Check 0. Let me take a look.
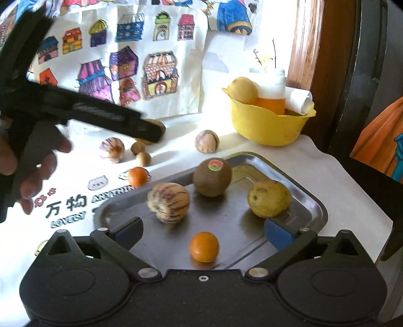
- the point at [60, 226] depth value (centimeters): 21
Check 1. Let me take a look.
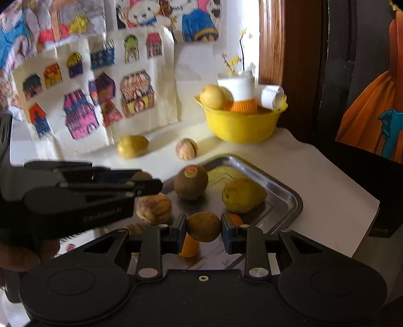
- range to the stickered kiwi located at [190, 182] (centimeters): 29
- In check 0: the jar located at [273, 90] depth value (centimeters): 33
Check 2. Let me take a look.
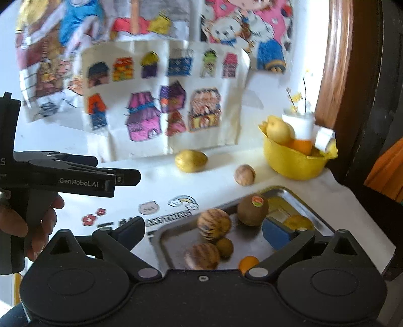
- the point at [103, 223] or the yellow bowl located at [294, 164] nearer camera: point at [103, 223]
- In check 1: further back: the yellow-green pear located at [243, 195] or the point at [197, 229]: yellow-green pear located at [243, 195]
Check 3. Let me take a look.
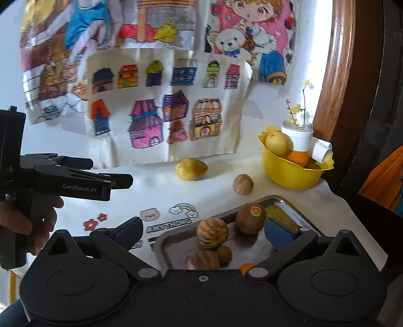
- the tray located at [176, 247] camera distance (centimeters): 31
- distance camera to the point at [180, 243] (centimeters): 31
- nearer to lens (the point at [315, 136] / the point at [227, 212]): point at [227, 212]
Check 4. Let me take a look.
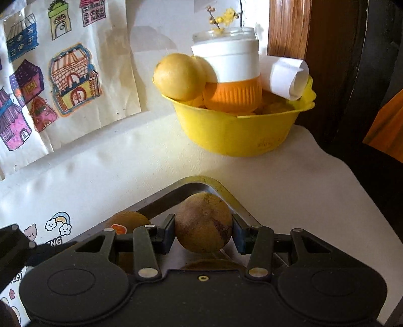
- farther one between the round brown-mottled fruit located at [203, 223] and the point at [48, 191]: point at [48, 191]
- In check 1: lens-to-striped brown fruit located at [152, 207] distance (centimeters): 25
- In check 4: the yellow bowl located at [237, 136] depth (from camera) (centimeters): 20
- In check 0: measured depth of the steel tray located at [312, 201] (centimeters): 26
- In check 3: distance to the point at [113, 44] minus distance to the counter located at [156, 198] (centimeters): -13
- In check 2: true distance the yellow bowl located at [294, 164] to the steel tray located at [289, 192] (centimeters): 6
